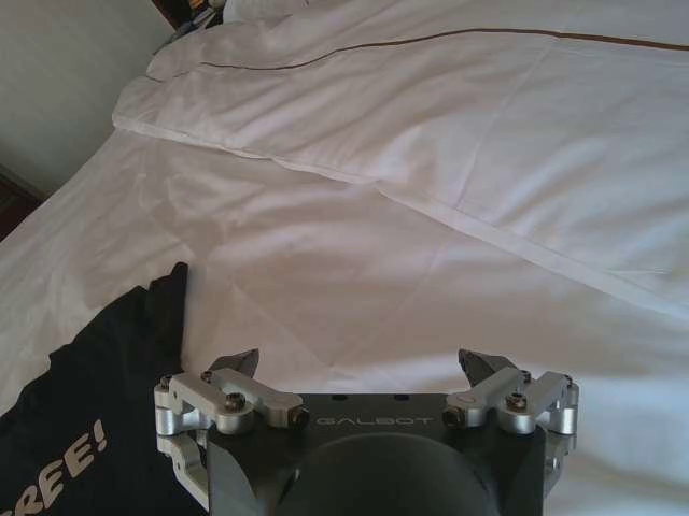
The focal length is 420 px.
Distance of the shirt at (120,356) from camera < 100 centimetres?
yes

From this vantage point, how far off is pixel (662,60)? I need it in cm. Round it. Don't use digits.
thirty-one centimetres

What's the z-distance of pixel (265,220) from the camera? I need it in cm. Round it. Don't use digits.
sixty centimetres

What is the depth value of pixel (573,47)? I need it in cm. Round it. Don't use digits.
thirty-five centimetres

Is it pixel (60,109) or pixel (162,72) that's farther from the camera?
pixel (60,109)

